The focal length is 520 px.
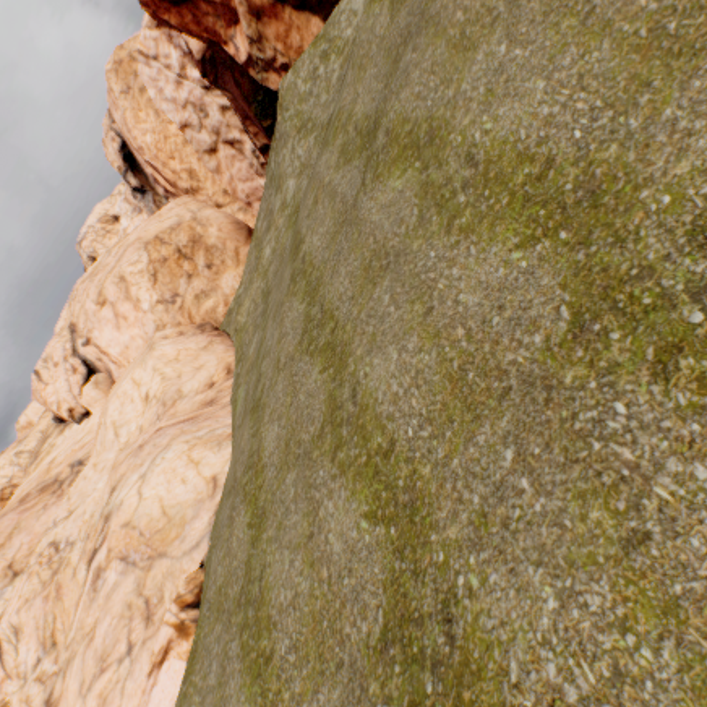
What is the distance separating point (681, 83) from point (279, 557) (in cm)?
665

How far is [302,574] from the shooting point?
6340 mm

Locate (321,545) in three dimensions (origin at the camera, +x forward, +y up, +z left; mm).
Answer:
(6172, -2197, 383)

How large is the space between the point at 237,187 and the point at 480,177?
206ft

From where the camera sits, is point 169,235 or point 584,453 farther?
point 169,235

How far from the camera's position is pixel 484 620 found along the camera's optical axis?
11.9 ft

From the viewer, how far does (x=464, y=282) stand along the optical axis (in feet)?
17.0

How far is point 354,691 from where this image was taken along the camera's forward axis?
190 inches

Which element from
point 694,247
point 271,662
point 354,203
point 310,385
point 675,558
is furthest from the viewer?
point 354,203

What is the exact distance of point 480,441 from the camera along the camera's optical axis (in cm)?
433

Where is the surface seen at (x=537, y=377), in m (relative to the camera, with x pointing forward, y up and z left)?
(3.95, -0.16, -1.36)

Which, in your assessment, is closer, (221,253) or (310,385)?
(310,385)

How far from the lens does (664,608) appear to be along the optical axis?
271 centimetres

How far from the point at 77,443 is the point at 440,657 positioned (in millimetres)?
37907

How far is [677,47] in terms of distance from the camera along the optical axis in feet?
12.3

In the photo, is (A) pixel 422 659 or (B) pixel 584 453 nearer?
(B) pixel 584 453

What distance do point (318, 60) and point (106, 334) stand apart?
2265 cm

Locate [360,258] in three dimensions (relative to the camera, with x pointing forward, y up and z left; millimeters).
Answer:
(7824, 1470, -95)

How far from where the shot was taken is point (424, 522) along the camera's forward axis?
470 cm

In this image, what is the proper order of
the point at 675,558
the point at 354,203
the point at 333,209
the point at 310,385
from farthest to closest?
the point at 333,209 → the point at 354,203 → the point at 310,385 → the point at 675,558

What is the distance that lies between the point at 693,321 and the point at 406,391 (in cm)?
289

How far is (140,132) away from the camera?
64029 mm

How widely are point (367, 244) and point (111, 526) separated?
12.5 m
